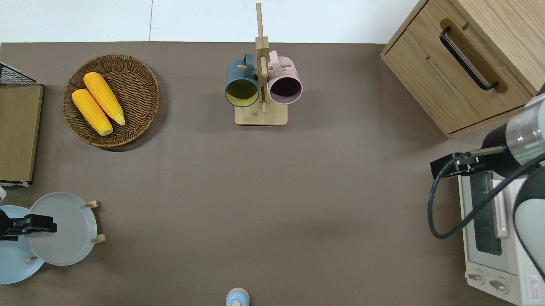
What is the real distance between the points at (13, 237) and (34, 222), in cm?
13.6
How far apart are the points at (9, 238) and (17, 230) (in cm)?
10.3
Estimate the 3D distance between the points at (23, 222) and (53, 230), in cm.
8.8
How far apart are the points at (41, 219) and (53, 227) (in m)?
0.059
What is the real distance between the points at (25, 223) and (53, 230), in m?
0.090
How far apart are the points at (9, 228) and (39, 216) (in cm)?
5.1
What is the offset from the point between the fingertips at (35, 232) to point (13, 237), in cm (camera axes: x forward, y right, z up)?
-1.5, -3.9, -0.9
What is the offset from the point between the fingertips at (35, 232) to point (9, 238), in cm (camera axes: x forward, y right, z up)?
-2.5, -3.8, -0.8
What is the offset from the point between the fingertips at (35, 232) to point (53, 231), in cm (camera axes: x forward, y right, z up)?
-0.9, 4.8, 0.3
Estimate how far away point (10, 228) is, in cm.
58.8
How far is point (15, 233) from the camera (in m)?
0.608
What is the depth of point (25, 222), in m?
0.597
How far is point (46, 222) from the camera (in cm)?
64.4
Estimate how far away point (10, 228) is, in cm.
58.8
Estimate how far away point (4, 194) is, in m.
0.537
